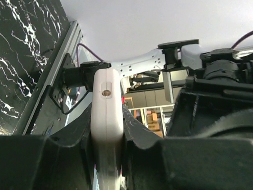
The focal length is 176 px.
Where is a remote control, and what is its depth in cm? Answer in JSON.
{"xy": [107, 122], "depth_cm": 8.4}
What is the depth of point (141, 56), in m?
0.54
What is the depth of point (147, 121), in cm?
385.4
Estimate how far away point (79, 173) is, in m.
0.06
